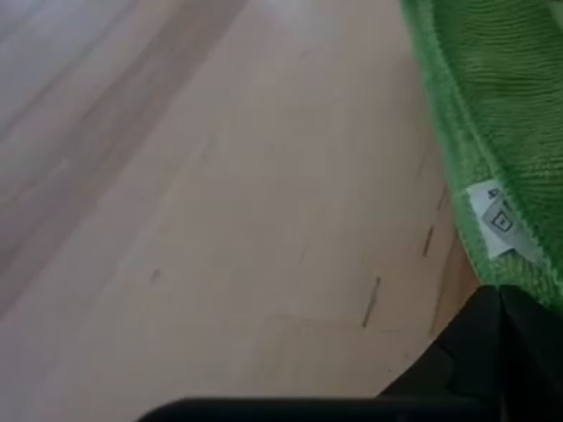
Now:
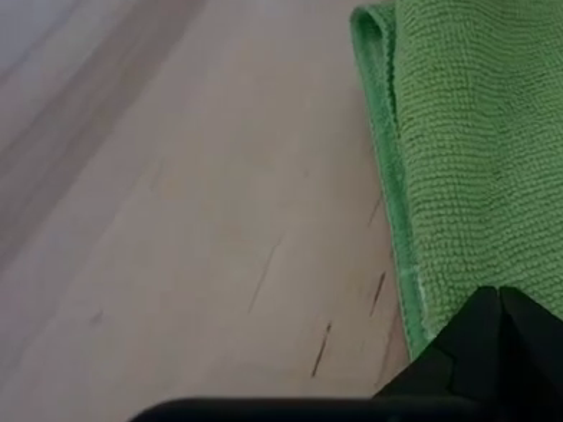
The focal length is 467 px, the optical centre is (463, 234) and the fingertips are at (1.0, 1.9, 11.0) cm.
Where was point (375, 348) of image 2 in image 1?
[427, 297]
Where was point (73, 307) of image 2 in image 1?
[130, 271]
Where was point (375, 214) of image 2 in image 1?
[426, 161]
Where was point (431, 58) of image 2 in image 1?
out of view
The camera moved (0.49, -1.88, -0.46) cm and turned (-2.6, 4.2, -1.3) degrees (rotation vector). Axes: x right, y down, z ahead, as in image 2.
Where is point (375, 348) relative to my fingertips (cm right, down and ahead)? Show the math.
Match in image 1: (427, 297)
Lens distortion: small
With the camera's turn undone = (427, 297) rotated by (2.6, -4.2, 1.3) degrees = (391, 275)
Disparity in y = 275 - 348 = -73 px
Pixels from centre = 275 - 234 = 41 px
Depth = (focal length · move down - pixels from centre · move ahead) / disparity = (467 · (-1.88) - 41 · (-0.46)) / (-73) = (-877.96 - (-18.86)) / (-73) = -859.1 / (-73) = 11.8 cm
Right of the camera = (x - centre x) · depth / focal length = (375 - 463) · 11.8 / 467 = -2.2 cm
Down from the camera = (y - centre y) · depth / focal length = (348 - 234) · 11.8 / 467 = 2.9 cm
From the fingertips = (right, down, depth) - fingertips = (-2.2, 2.9, 11.8) - (1.0, 1.9, 11.0) = (-3.2, 1.0, 0.8) cm
Between the fingers? maybe
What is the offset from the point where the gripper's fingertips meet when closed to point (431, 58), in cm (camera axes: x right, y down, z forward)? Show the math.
Match in image 1: out of view, so can't triangulate
Estimated depth ≈ 13.1 cm
Right of the camera = (x - centre x) · depth / focal length = (431 - 463) · 13.1 / 467 = -0.9 cm
Down from the camera = (y - centre y) · depth / focal length = (58 - 234) · 13.1 / 467 = -4.9 cm
From the fingertips = (right, down, depth) - fingertips = (-0.9, -4.9, 13.1) - (1.0, 1.9, 11.0) = (-1.9, -6.8, 2.1) cm
Between the fingers? no
